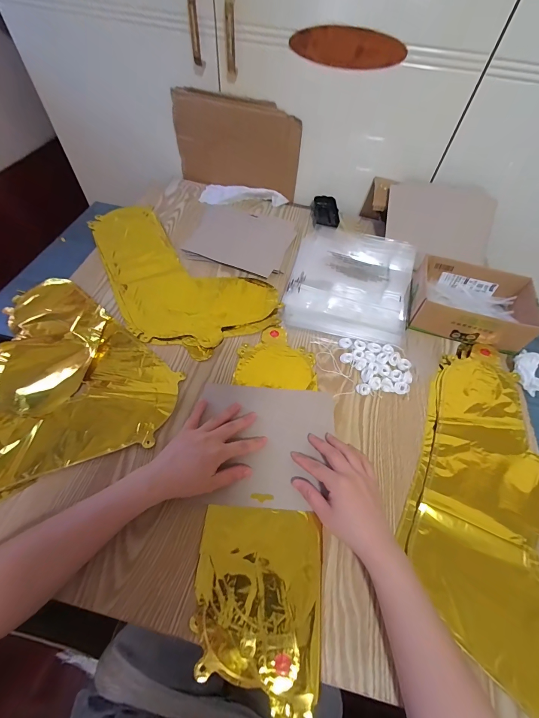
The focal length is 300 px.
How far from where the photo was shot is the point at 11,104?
846 mm

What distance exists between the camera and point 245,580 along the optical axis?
32.5 cm

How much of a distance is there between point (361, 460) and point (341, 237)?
0.469 m

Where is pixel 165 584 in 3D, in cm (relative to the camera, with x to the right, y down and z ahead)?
(-11.2, 24.1, 32.2)

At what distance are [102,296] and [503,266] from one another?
107.3 centimetres

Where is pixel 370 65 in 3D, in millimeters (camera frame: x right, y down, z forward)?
(178, -515, 530)

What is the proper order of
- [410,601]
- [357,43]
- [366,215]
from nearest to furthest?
[410,601]
[357,43]
[366,215]

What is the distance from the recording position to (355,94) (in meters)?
0.565

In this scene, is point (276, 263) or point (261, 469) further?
point (276, 263)

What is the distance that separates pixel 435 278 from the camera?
563 millimetres

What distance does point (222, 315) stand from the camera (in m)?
0.525

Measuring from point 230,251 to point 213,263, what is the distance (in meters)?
0.045

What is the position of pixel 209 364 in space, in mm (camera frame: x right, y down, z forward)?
(-94, 8, 476)

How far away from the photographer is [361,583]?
0.334 meters

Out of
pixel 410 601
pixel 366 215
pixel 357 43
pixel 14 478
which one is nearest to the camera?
pixel 410 601

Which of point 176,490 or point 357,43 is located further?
point 357,43

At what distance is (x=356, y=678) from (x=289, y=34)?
91.7 centimetres

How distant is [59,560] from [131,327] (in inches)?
12.83

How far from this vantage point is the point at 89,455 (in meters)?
0.383

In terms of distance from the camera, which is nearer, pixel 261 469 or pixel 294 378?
pixel 261 469

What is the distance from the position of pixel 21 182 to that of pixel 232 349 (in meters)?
0.819

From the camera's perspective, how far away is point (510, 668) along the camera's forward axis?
306 millimetres

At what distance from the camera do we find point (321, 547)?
348 mm
